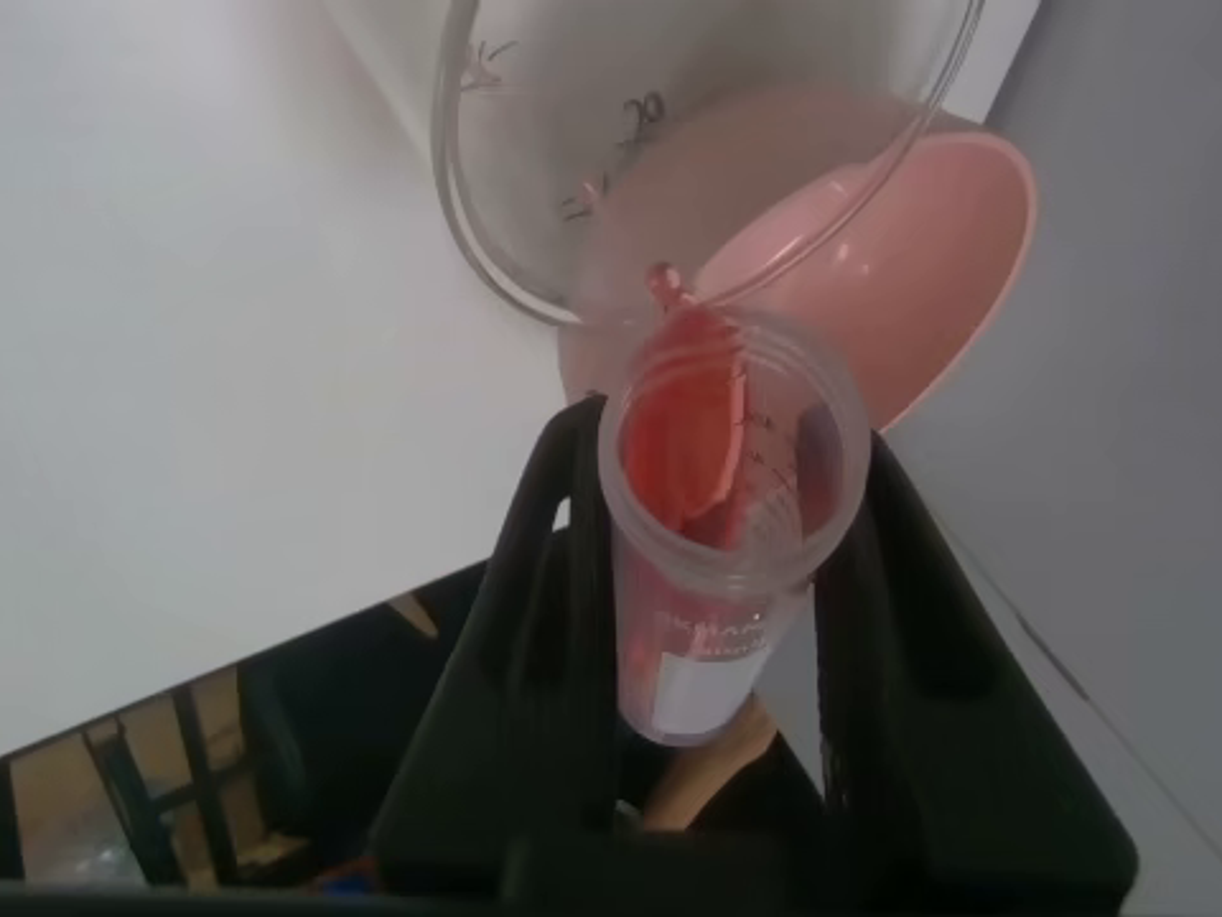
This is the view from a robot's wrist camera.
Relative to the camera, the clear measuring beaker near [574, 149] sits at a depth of 23 cm.
